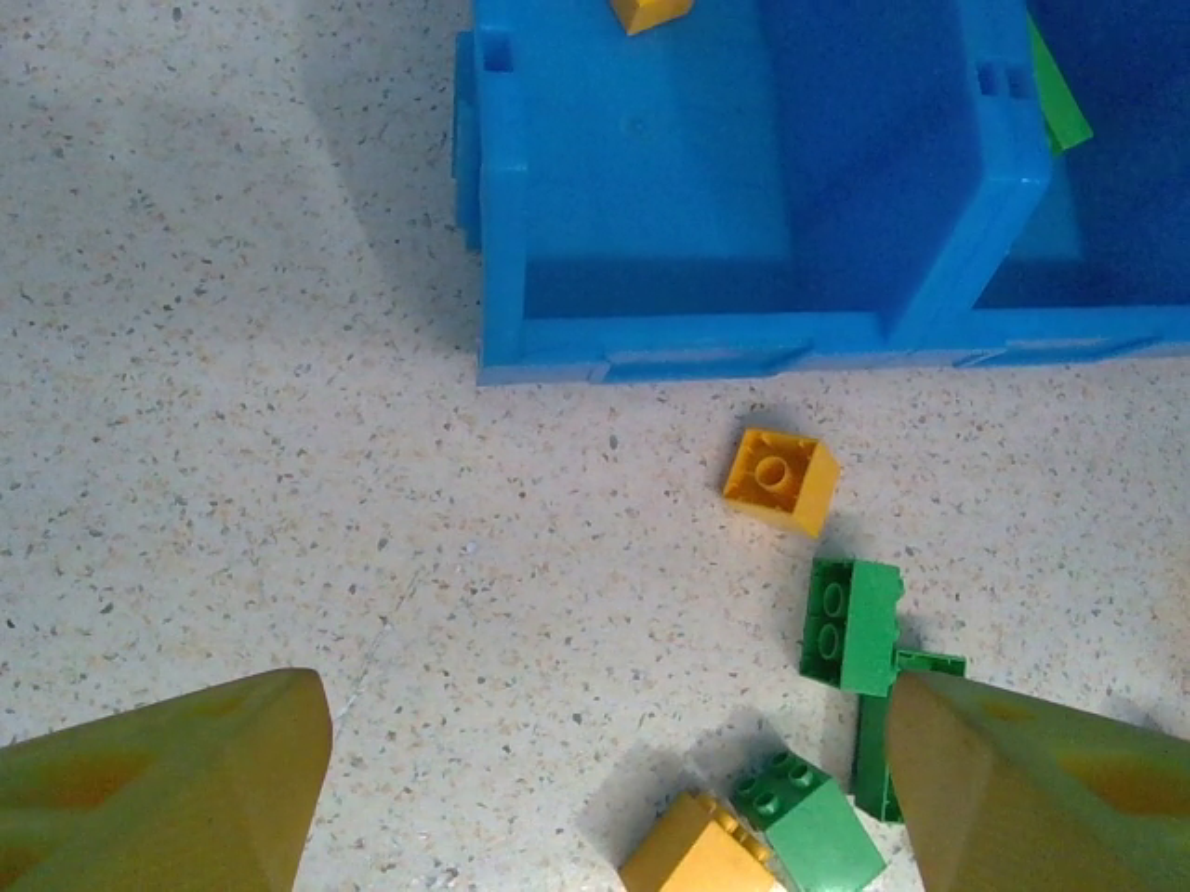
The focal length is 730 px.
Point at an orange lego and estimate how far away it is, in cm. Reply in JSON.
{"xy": [783, 478], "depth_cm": 28.5}
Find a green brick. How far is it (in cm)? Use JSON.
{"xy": [794, 803], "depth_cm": 25.1}
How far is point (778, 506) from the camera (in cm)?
28.2
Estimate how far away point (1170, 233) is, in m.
0.300
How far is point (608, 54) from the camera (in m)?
0.304
